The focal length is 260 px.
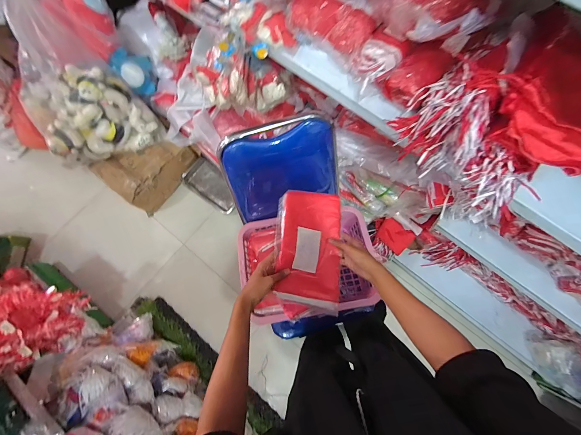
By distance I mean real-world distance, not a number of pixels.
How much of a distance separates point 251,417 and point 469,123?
4.414 feet

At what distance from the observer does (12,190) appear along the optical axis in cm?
152.0

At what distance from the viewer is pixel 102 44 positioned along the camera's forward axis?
1167mm

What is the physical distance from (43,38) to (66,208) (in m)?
1.065

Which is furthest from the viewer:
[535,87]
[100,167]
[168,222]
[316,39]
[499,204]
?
[168,222]

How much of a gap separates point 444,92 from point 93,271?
1701 millimetres

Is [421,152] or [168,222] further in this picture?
[168,222]

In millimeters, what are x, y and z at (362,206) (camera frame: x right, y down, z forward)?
(324, -49, 1171)

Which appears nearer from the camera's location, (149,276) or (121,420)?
(121,420)

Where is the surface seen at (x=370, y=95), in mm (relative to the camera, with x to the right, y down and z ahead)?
(204, -310, 659)

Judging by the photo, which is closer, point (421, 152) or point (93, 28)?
point (421, 152)

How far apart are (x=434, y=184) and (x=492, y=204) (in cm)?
31.3

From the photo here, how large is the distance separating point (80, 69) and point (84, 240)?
835mm

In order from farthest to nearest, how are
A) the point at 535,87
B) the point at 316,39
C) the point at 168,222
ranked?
the point at 168,222 > the point at 316,39 > the point at 535,87

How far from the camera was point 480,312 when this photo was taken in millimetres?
1133

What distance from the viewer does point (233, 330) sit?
0.477 meters

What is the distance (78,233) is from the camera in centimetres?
138.2

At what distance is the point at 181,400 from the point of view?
976mm

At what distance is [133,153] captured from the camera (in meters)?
1.324

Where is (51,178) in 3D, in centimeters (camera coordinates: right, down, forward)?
(-149.2, -24.3, 161.8)

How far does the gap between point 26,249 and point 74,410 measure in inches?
39.76

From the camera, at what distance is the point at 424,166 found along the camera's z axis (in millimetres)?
650

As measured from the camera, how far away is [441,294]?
3.908ft
